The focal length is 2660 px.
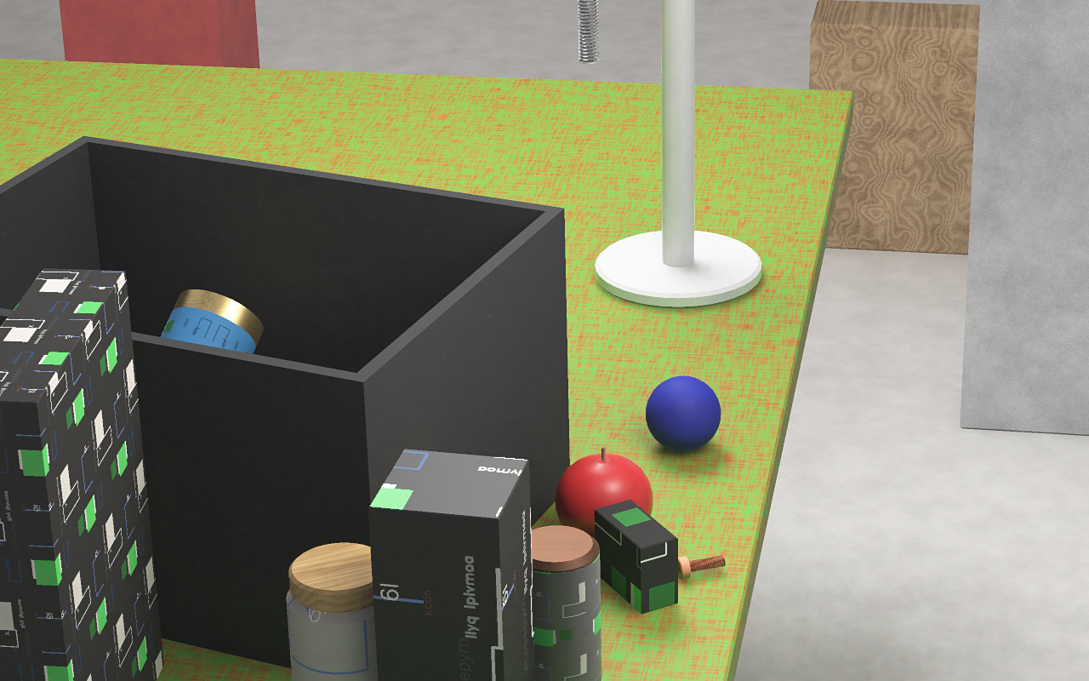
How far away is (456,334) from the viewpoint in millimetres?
1733

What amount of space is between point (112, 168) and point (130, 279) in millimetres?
91

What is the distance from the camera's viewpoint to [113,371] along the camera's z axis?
1.607 m

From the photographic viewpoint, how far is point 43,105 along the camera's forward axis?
2.733 meters

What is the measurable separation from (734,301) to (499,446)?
0.475 meters

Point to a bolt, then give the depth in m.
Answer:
[698,565], 1.829 m

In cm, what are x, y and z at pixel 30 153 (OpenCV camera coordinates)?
(-50.4, -18.3, 260.7)

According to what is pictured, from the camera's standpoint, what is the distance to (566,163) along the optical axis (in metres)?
2.551

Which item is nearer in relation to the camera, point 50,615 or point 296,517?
point 50,615

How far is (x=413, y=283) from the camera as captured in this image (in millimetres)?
1934

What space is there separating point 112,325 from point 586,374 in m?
0.603

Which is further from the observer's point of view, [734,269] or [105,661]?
[734,269]

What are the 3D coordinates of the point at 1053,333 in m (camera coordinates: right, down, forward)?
(0.663, -0.009, 3.465)

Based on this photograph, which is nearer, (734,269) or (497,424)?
(497,424)

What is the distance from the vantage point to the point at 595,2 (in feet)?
6.698

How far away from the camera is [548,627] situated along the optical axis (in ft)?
5.258

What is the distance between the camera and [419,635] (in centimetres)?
151.7

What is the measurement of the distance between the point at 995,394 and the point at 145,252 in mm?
1747

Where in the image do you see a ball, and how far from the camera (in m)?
[683, 414], 1.969 m
